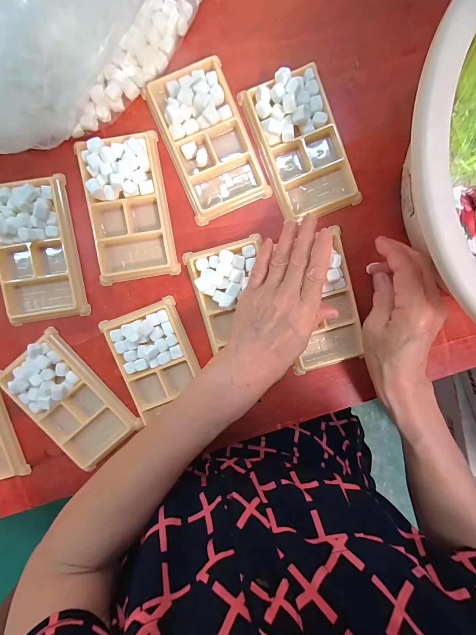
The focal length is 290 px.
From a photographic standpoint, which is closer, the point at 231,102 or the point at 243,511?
the point at 243,511

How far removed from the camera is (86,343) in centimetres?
30.2

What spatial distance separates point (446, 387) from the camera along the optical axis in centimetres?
74.0

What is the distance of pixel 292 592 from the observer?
169 mm

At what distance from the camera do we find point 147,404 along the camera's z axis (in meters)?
0.304

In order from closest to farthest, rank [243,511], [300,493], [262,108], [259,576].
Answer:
[259,576] < [243,511] < [300,493] < [262,108]

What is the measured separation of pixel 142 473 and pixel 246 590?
0.359 feet

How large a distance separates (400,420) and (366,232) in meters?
0.186

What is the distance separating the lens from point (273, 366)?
24.3 cm

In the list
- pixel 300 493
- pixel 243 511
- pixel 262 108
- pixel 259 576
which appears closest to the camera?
pixel 259 576

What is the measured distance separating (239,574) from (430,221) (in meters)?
0.253

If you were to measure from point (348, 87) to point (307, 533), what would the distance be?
15.39 inches

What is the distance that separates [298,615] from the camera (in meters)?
0.157

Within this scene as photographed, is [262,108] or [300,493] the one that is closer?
[300,493]

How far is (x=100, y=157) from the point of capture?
0.876ft

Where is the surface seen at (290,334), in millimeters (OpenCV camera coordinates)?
(44, 14, 243)

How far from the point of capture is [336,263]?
27.8 cm

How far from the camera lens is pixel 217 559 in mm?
193

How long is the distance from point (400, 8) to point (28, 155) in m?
0.384

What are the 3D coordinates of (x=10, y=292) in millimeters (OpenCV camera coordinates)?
(-225, -25, 288)

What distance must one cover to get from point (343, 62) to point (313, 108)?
0.192 feet

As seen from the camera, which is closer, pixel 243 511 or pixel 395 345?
pixel 243 511

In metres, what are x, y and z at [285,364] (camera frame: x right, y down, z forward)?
(0.040, 0.039, 0.246)
